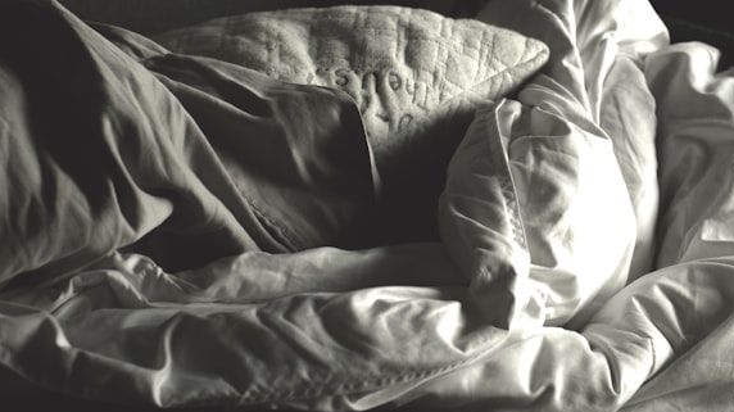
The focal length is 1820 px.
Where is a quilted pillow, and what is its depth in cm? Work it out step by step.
Pixel: (383, 78)
Edge pixels: (159, 36), (513, 90)
Span in pixels = √((513 - 159)² + (90 - 36)²) = 358 px
Real span ≈ 38.0 cm
Distance from the camera = focal length × real span / span in pixels = 1820 × 38.0 / 358 = 193.2 cm
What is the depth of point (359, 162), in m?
1.827
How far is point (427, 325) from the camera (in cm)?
161.3
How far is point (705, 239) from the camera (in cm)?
188.8
